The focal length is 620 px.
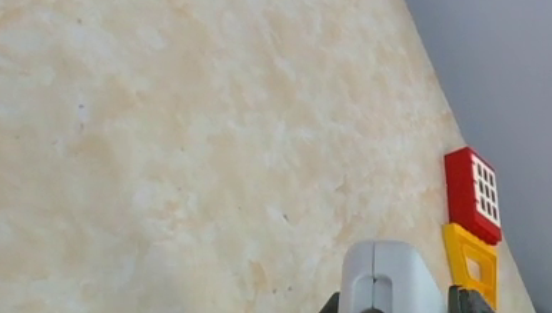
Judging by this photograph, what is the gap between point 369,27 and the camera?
66.9cm

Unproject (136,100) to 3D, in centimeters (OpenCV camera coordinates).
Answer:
(-8.1, -3.2, 40.3)

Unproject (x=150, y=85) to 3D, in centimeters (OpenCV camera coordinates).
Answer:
(-7.5, -4.3, 41.7)

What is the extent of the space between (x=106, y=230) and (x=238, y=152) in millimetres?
124

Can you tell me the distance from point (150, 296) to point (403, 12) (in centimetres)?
51.6

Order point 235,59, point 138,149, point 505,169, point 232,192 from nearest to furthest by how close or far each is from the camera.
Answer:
point 138,149 < point 232,192 < point 235,59 < point 505,169

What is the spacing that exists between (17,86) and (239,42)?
0.185 meters

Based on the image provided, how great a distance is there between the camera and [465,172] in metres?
0.665

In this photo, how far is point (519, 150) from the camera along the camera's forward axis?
0.768 metres

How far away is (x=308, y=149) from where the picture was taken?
20.11 inches

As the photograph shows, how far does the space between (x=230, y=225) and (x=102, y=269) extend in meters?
0.098

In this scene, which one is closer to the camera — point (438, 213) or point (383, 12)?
point (438, 213)

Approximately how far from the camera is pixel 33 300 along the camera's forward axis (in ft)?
1.025

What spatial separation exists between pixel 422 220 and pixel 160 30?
0.310m

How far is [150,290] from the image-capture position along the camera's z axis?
35.9 centimetres

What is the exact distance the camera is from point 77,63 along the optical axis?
383mm

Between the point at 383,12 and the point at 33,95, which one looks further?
the point at 383,12

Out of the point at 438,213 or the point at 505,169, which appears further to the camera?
the point at 505,169

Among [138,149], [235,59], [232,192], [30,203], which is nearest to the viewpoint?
[30,203]

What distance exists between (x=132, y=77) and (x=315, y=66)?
19.9cm

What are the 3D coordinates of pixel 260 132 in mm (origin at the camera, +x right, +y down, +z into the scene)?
(-9, -17, 477)

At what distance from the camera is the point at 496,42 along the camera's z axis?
75.6cm

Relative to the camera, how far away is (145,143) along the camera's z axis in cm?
39.5
